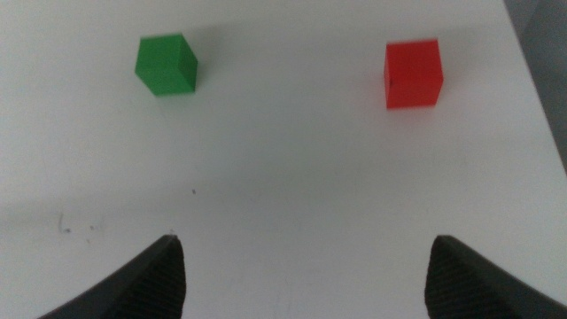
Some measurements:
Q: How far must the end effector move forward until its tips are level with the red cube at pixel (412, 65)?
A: 11.6 inches from the fingertips.
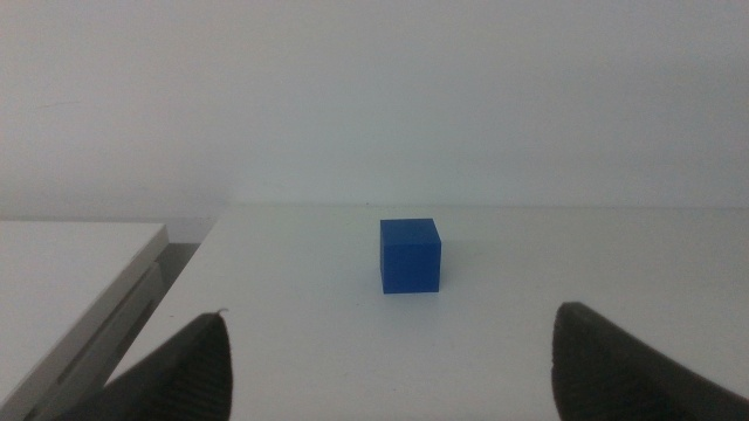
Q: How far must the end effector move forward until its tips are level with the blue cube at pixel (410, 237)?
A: 12.2 inches from the fingertips.
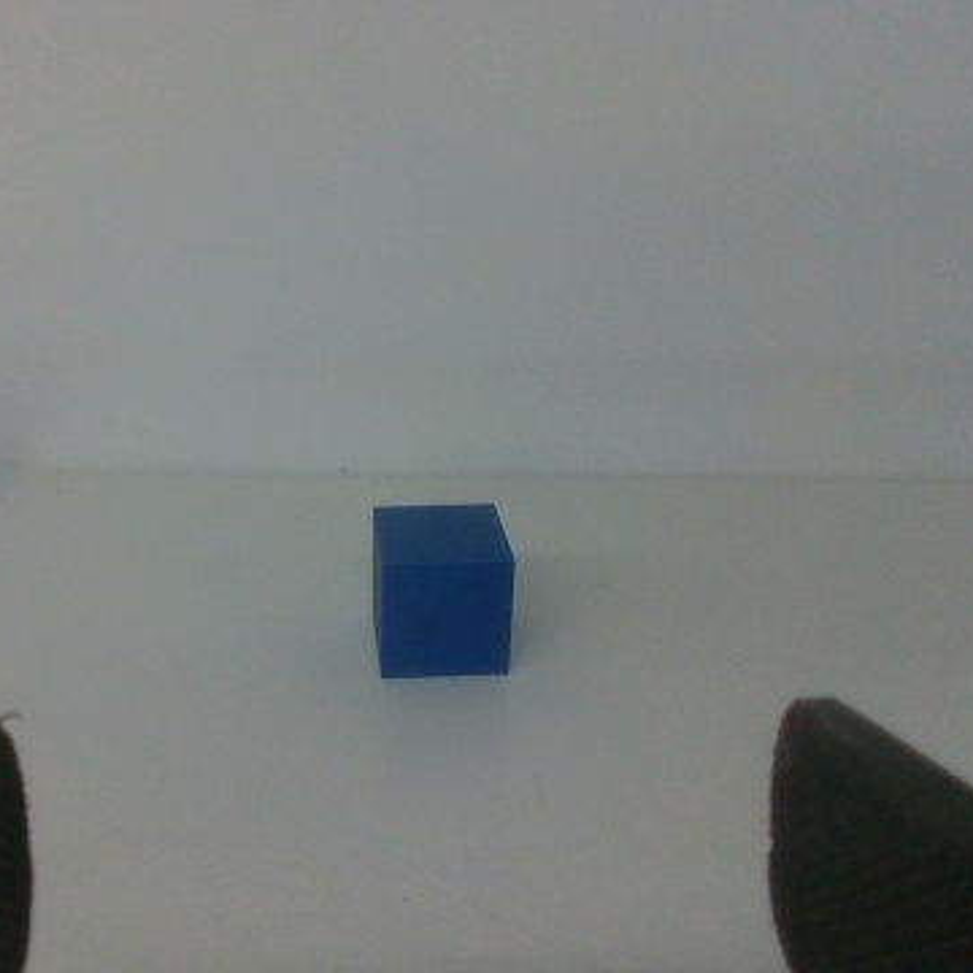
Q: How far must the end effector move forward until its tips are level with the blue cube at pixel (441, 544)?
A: 12.4 inches from the fingertips.
